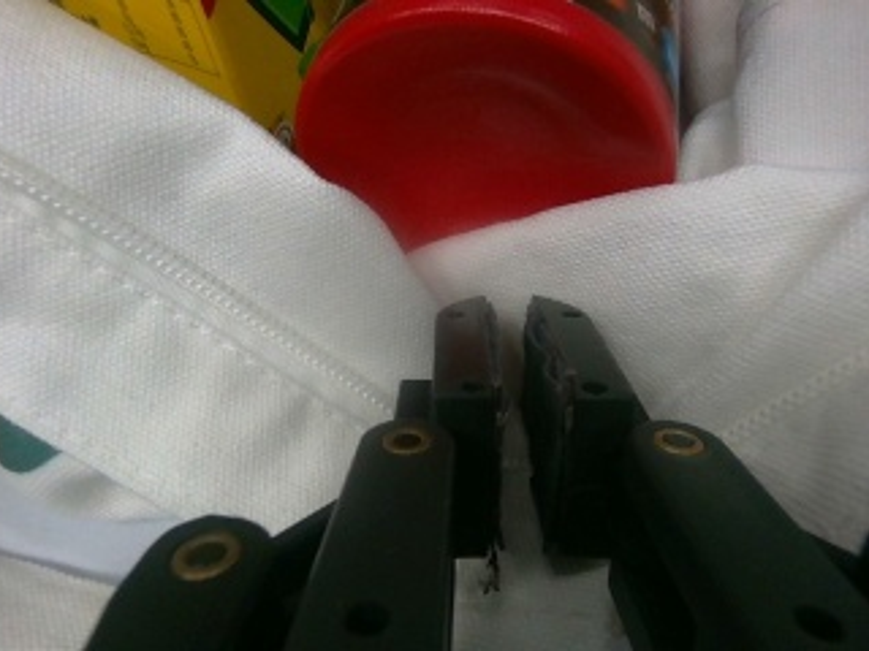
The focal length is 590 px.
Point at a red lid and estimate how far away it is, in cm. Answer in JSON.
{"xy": [484, 109], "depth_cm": 9.3}
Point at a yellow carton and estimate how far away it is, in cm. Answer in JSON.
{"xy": [237, 44], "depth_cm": 10.6}
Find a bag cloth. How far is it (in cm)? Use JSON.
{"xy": [145, 294], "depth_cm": 9.8}
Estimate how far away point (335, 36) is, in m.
0.092
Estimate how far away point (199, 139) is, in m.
0.095
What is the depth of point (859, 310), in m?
0.086
